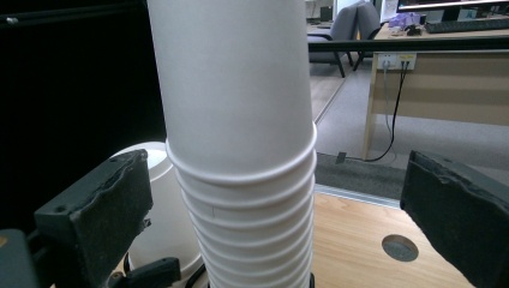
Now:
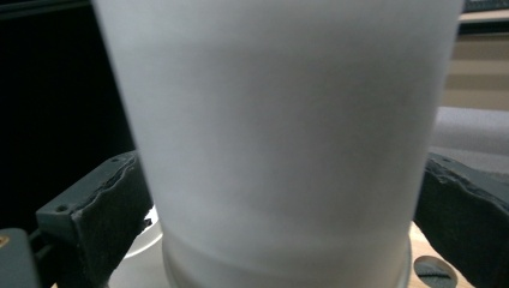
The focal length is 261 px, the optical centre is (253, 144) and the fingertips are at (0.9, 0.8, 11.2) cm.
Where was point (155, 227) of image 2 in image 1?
[167, 160]
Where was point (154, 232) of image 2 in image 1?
[166, 163]
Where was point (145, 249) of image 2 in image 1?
[160, 176]
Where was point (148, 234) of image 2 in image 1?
[161, 165]
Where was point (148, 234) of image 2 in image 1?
[161, 165]
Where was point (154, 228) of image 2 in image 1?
[166, 160]
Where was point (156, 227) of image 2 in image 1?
[168, 160]
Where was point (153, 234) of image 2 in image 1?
[166, 165]
